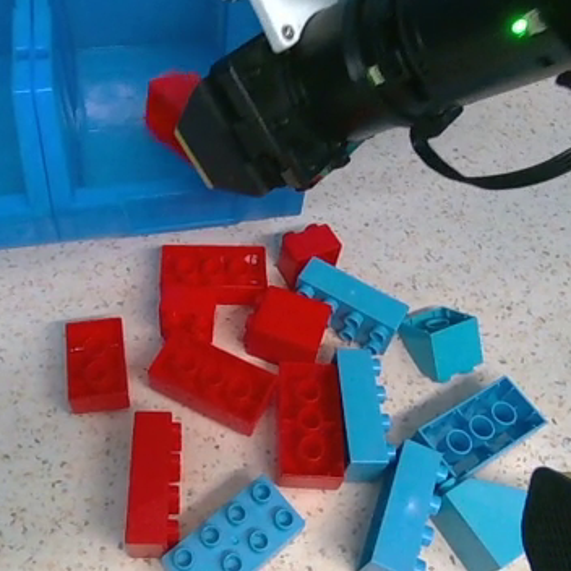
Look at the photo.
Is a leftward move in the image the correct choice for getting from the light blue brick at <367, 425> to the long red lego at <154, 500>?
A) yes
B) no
A
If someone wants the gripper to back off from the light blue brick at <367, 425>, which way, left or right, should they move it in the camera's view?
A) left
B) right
A
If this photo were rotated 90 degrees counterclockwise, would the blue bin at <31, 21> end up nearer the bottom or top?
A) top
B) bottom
B
